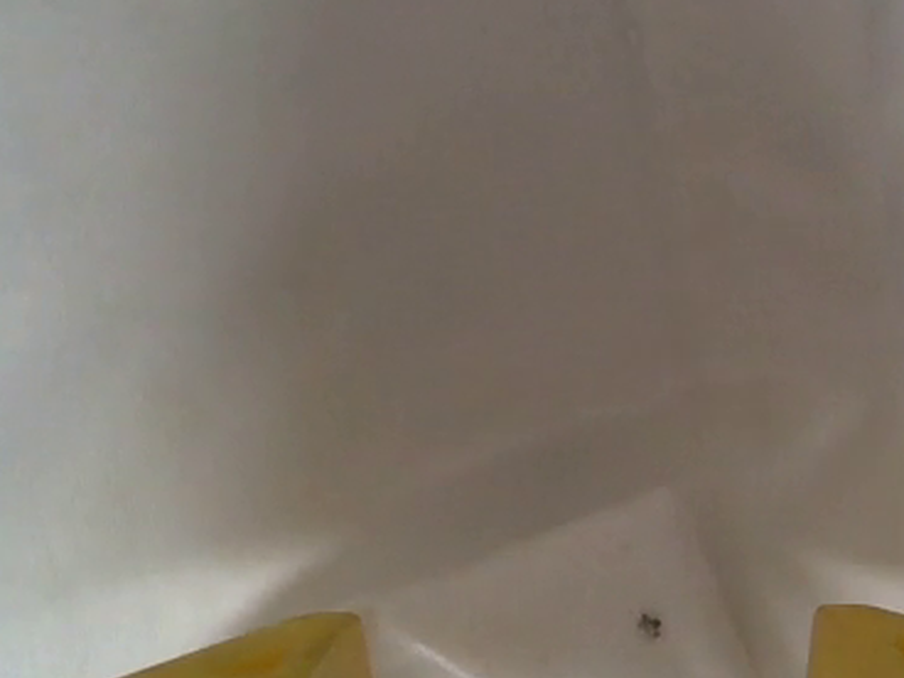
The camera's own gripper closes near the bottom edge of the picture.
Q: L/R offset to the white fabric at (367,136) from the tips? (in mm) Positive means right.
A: -22
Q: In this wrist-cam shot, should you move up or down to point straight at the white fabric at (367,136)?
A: up
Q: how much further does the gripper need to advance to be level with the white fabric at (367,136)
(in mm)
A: 25
